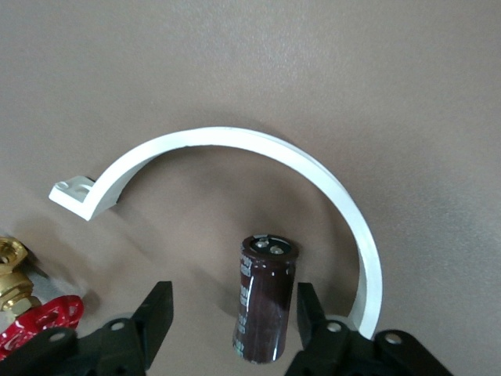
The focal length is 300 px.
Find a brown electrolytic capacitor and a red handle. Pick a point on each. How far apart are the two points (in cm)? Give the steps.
Brown electrolytic capacitor: pixel (268, 258), depth ≈ 14.3 cm
Red handle: pixel (63, 311), depth ≈ 17.6 cm
Gap in the image plane ≈ 12.4 cm
Depth gap = 17.6 - 14.3 = 3.3 cm
Straight-line distance = √(gap in the image plane² + depth gap²) = √(12.4² + 3.3²) = 12.8 cm
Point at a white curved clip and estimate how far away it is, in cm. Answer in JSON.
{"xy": [86, 197], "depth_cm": 15.3}
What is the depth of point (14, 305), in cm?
18.0
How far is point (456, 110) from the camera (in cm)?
13.8
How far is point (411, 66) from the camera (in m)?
0.136
